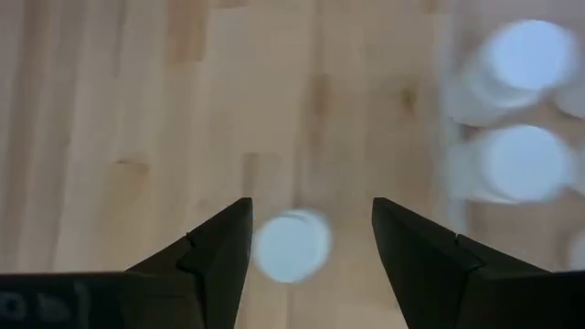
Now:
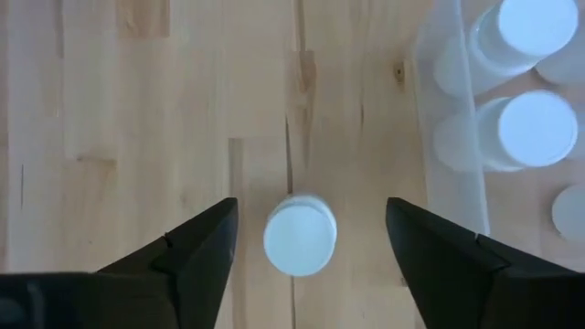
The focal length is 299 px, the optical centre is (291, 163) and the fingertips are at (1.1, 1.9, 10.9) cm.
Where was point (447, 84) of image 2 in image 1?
[453, 112]
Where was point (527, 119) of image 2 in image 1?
[515, 152]
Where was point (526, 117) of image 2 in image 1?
[513, 150]
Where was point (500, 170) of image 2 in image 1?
[495, 201]
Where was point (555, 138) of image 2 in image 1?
[543, 173]
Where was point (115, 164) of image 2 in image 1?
[148, 169]
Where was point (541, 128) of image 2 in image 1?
[529, 162]
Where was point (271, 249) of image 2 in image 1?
[265, 258]
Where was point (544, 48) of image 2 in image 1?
[534, 82]
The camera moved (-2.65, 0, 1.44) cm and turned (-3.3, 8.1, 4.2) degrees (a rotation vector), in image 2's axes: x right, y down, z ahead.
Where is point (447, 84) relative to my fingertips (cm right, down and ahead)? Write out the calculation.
Same point in image 1: (453, 112)
Lens distortion: small
Without the rotation = (453, 112) rotated by (3.3, -8.1, -4.2) degrees = (399, 88)
Parallax in x = 399 − 447 = -48 px
Pixels from centre = 399 − 291 = 108 px
Depth = (focal length × move right − pixels from centre × move ahead) / parallax = (299 × (-2.65) − 108 × 1.44) / (-48) = (-792.35 − 155.52) / (-48) = -947.87 / (-48) = 19.7 cm
Right of the camera ≈ 10.4 cm
Down from the camera ≈ -5.3 cm
Offset = (right, down, depth) − fingertips = (10.4, -5.3, 19.7) − (1.1, 1.9, 10.9) = (9.3, -7.2, 8.8) cm
Between the fingers? no
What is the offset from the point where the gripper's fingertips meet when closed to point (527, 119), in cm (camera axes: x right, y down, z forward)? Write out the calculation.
Same point in image 1: (515, 152)
Lens distortion: small
Without the rotation = (515, 152) rotated by (3.3, -8.1, -4.2) degrees = (454, 123)
Parallax in x = 454 − 527 = -73 px
Pixels from centre = 454 − 291 = 163 px
Depth = (focal length × move right − pixels from centre × move ahead) / parallax = (299 × (-2.65) − 163 × 1.44) / (-73) = (-792.35 − 234.72) / (-73) = -1027.07 / (-73) = 14.1 cm
Right of the camera ≈ 11.3 cm
Down from the camera ≈ -2.1 cm
Offset = (right, down, depth) − fingertips = (11.3, -2.1, 14.1) − (1.1, 1.9, 10.9) = (10.2, -4.0, 3.2) cm
Between the fingers? no
